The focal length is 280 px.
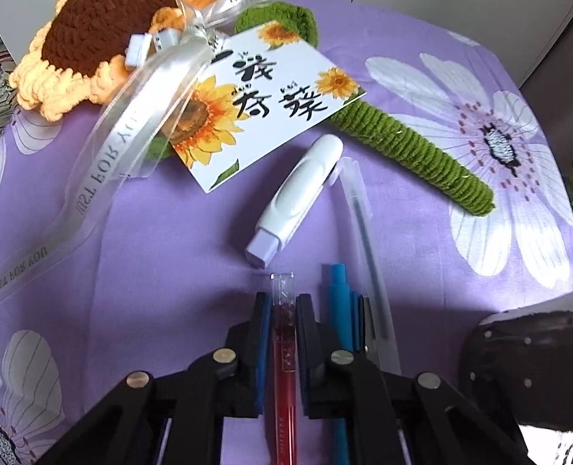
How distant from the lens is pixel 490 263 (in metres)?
0.151

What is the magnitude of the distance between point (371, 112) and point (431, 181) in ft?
0.186

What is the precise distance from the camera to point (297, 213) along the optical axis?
0.416 feet

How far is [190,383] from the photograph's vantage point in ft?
0.212

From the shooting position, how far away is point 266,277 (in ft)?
0.452

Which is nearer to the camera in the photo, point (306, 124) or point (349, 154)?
point (306, 124)

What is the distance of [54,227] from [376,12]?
38.1cm

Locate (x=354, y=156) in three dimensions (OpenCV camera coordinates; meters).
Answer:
(0.042, -0.047, 0.166)

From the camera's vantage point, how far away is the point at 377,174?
0.537 ft

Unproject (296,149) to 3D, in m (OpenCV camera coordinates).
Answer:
(0.006, -0.050, 0.164)

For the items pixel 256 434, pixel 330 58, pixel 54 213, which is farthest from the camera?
pixel 330 58

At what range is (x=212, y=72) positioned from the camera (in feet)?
0.466

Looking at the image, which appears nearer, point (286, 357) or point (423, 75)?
point (286, 357)

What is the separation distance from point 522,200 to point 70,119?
1.238 ft

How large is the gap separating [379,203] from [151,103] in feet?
0.436

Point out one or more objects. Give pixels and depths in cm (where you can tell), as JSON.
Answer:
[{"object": "blue pen", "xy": [339, 344]}, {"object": "green stem", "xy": [423, 151], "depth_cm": 14.8}, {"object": "purple flowered cloth", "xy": [147, 261], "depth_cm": 13.5}, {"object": "clear pen", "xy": [366, 243]}, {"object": "white correction tape", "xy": [296, 198], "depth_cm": 12.8}, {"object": "crochet sunflower", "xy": [102, 23], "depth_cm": 12.2}]

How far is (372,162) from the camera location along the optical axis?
0.545 feet

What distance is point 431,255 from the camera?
0.149 m
